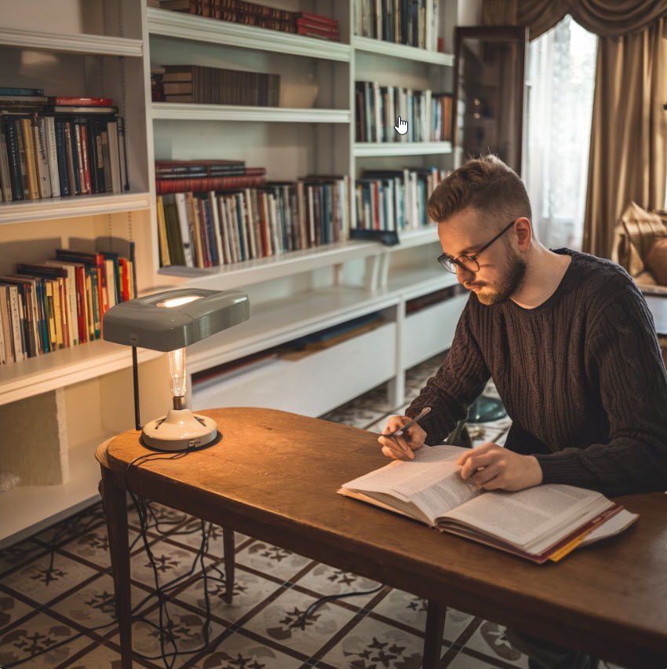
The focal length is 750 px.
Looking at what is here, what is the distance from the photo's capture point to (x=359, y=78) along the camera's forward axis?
3.89 metres

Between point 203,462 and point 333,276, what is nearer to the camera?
point 203,462

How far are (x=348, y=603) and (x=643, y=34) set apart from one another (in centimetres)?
364

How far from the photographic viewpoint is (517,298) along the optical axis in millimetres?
1561

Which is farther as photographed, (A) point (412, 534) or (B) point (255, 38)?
(B) point (255, 38)

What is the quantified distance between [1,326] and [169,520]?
2.85 feet

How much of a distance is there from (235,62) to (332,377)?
1393mm

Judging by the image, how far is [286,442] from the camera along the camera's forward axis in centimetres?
160

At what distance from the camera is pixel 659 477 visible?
1.32m

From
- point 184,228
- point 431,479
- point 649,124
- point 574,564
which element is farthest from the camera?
point 649,124

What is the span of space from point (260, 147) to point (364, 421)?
4.33 feet

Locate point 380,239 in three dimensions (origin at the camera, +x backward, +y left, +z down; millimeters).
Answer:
(-3590, -222, -450)

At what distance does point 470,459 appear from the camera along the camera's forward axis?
125cm

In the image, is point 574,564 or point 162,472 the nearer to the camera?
point 574,564

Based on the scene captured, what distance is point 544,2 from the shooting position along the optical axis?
4418 mm

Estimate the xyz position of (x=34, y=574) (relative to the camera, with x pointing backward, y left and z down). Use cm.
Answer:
(-226, 90, 72)

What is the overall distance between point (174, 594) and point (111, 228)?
4.08ft

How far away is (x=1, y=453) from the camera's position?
244 cm

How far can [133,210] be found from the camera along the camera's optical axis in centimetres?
246

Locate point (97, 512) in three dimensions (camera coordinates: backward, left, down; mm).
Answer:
(-2674, 835, 630)

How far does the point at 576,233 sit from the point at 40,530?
362 centimetres

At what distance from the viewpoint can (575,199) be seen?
15.5 ft

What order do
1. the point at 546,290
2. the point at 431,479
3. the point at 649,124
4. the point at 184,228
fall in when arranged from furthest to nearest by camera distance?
the point at 649,124, the point at 184,228, the point at 546,290, the point at 431,479
